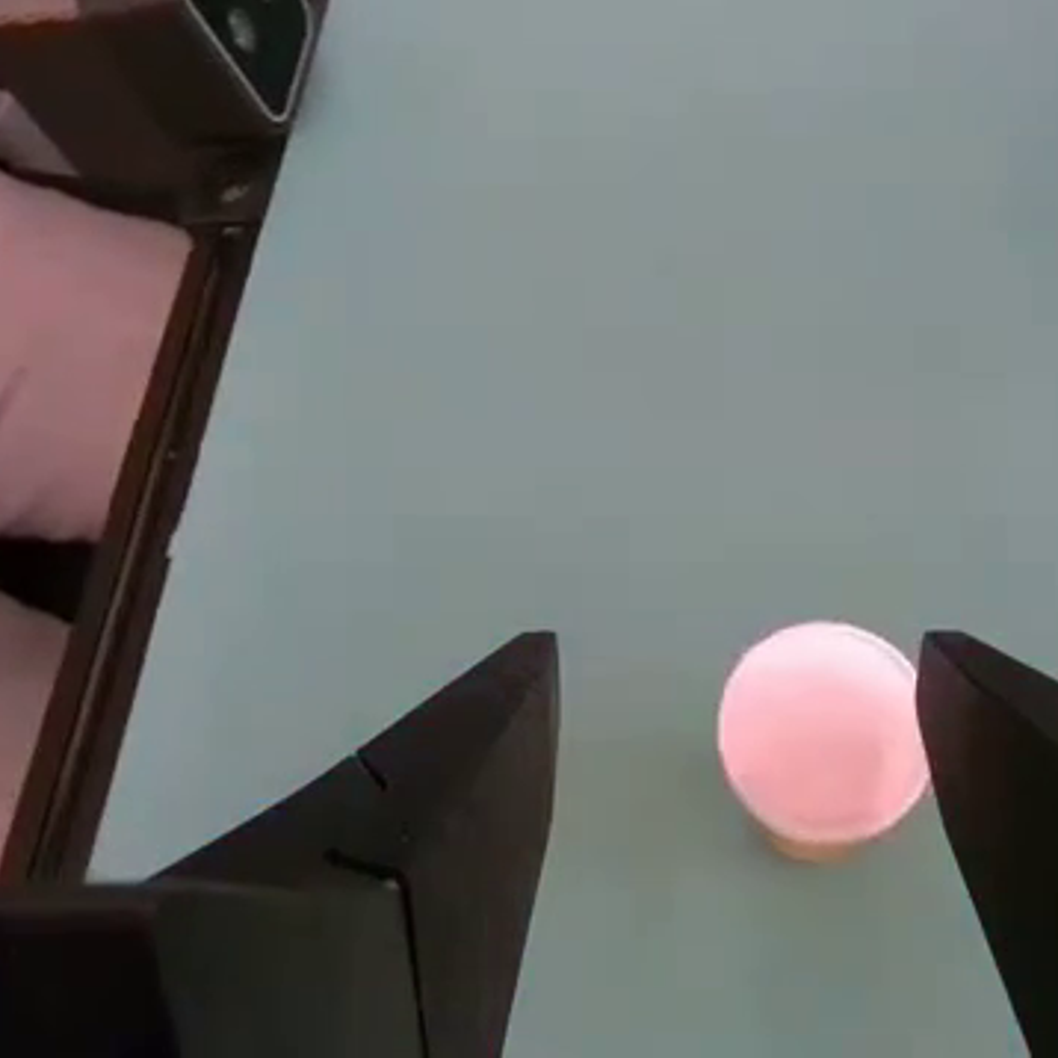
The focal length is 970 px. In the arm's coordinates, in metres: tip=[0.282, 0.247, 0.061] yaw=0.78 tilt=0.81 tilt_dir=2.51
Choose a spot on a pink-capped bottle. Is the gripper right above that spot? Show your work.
Pink-capped bottle: pixel (823, 731)
Going straight down, the gripper lands at: (766, 698)
Offset right in the picture ~ 0.006 m
Offset up in the picture ~ -0.004 m
Picture right, in the arm's axes = (cos(yaw), sin(yaw)) = (cos(0.78), sin(0.78)) = (0.711, 0.703)
Picture up, in the arm's axes = (-sin(yaw), cos(yaw)) = (-0.703, 0.711)
Move = offset right * picture right + offset up * picture up = 0.006 * (0.711, 0.703) + (-0.004) * (-0.703, 0.711) = (0.007, 0.001) m
Goal = tip + move = (0.282, 0.247) + (0.007, 0.001) = (0.289, 0.248) m
Length of the move = sqrt(0.007**2 + 0.001**2) = 0.007 m
Lined up (within 0.02 m)? 0.007 < 0.02, so yes
